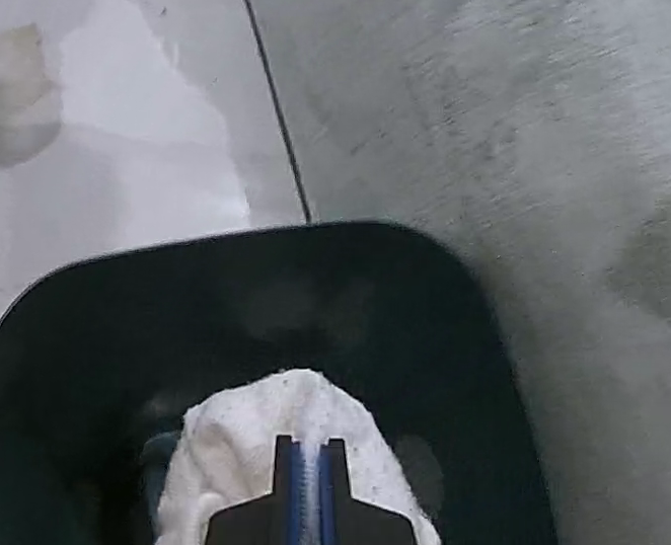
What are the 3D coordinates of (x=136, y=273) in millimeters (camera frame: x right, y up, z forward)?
(-86, 0, 259)

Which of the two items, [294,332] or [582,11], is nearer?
[582,11]

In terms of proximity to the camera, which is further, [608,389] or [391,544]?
[608,389]

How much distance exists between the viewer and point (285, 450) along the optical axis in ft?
0.374

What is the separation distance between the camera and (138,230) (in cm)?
57.0

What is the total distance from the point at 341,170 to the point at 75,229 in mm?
294

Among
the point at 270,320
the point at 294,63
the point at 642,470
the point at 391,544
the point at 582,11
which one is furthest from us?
the point at 294,63

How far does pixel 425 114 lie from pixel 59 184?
0.428 metres

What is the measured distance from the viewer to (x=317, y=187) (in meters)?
0.461

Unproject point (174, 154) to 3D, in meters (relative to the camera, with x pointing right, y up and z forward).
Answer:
(-0.163, 0.122, 0.614)

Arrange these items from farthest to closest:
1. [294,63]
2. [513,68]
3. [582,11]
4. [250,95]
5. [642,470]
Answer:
1. [250,95]
2. [294,63]
3. [513,68]
4. [582,11]
5. [642,470]

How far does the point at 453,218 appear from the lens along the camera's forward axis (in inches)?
10.89

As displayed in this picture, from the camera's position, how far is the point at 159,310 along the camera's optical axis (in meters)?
0.294

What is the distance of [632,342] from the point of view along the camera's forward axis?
0.610 feet

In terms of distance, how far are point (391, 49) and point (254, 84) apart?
388 millimetres

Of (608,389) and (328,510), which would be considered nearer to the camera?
(328,510)

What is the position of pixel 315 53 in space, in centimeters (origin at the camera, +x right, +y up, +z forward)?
(-1.3, 16.0, 43.4)

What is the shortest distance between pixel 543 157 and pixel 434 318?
0.112m

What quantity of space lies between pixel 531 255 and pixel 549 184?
1.17 inches

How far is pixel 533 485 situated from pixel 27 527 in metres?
0.212

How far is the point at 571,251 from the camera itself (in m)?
0.211

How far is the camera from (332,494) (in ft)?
0.332

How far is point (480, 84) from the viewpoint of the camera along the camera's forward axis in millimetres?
246
